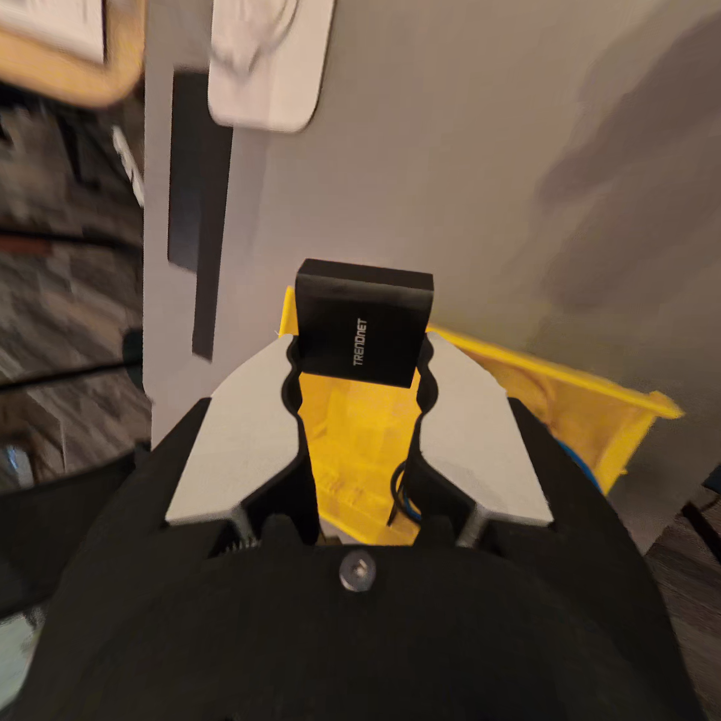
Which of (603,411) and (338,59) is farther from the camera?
(338,59)

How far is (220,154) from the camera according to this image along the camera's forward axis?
0.399 m

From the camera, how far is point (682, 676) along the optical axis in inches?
1.64

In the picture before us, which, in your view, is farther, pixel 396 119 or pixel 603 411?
pixel 396 119

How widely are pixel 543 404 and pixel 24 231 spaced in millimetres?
2058

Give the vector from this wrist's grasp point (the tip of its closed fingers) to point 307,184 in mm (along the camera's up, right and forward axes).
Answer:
(195, -62, 211)

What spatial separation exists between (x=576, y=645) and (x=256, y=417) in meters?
0.076

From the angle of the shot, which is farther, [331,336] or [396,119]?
[396,119]

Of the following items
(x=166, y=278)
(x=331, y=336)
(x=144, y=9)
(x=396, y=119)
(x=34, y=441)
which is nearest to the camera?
(x=331, y=336)

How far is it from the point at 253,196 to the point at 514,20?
12.03 inches

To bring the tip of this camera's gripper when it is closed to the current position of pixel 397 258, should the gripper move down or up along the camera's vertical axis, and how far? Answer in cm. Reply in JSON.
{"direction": "up", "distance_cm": 9.9}

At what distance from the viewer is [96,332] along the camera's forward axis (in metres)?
1.982

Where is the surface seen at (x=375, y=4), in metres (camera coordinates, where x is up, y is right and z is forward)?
(0.333, 0.014, 0.283)

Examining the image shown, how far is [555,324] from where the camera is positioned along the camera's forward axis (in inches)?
10.72

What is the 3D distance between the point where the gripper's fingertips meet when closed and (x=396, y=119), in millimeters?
275

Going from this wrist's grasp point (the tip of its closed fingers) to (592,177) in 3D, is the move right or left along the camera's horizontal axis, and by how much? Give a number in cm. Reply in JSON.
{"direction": "right", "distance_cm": 18.4}

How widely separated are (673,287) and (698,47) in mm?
157

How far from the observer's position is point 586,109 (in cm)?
23.4

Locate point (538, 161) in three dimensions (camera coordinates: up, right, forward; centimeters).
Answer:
(16.7, 15.0, 25.4)

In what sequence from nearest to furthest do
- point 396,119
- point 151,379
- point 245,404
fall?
point 245,404, point 396,119, point 151,379

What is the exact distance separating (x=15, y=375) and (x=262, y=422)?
413.5 centimetres

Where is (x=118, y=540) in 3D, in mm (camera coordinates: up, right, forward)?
(-34, -45, 56)

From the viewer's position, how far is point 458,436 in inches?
3.04

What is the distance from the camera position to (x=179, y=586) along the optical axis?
47mm

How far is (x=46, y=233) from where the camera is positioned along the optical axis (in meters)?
1.398

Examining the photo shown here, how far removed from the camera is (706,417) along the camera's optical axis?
0.239 meters

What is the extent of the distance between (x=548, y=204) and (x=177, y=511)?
0.322m
